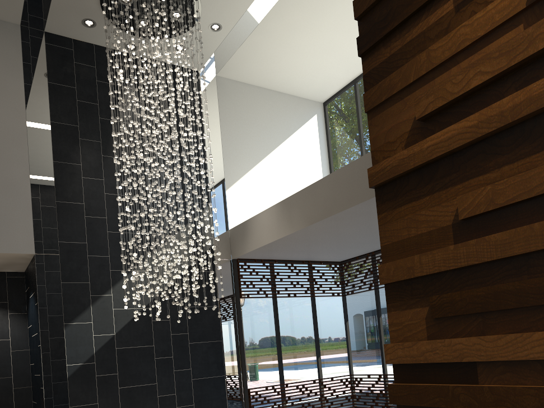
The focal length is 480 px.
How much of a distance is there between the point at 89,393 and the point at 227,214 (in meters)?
3.55

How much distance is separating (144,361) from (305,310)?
10.0 ft

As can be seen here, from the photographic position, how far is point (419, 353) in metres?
1.00

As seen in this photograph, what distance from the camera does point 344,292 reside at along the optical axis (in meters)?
8.90

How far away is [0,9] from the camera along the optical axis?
7044mm

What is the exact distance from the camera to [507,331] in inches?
34.0

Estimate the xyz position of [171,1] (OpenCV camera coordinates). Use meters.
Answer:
(-1.32, -2.56, 7.19)

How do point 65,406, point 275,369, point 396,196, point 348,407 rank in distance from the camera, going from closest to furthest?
point 396,196 < point 65,406 < point 275,369 < point 348,407

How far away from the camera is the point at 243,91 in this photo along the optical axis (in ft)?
30.0

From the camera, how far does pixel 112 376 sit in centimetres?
639

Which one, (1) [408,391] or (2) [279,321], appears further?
(2) [279,321]

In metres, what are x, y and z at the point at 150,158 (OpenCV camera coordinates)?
(-1.58, -0.57, 6.66)

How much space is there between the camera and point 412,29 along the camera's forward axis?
1169mm

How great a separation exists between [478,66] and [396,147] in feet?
0.78

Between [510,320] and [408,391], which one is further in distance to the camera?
[408,391]

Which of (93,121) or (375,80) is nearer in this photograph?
(375,80)

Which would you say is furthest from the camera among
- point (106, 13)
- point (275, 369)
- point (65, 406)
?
point (275, 369)

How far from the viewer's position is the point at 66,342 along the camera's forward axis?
6.24 m

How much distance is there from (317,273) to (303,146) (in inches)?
94.4

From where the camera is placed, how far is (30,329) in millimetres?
6930

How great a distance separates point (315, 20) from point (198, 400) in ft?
19.2

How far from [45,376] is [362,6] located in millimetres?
6234

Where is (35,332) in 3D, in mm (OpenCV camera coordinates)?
(-3300, 1743, 6510)
